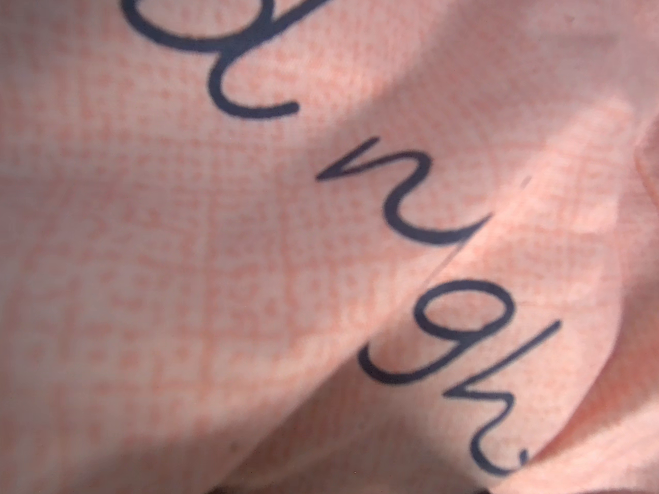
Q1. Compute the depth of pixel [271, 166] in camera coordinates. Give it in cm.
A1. 6.4 cm

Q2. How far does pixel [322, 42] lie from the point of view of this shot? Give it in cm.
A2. 6.1 cm

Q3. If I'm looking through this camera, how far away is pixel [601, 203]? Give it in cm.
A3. 7.0 cm

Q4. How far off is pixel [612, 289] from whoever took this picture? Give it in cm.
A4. 7.4 cm

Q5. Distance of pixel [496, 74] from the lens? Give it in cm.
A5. 6.5 cm

